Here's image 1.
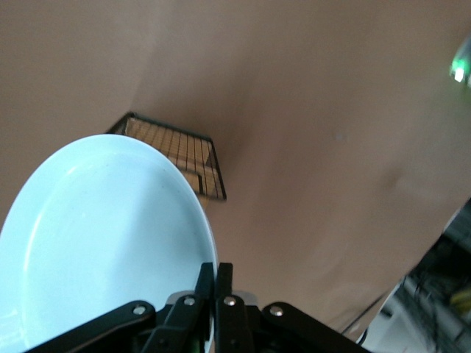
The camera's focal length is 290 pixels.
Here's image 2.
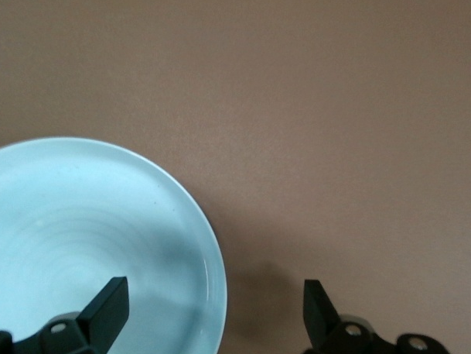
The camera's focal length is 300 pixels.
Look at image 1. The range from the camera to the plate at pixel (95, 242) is 18.5 centimetres.
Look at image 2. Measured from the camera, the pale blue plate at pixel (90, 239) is 19.0 centimetres away.
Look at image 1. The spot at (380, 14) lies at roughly 50.3 centimetres from the camera.
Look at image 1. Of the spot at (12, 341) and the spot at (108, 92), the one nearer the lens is the spot at (12, 341).
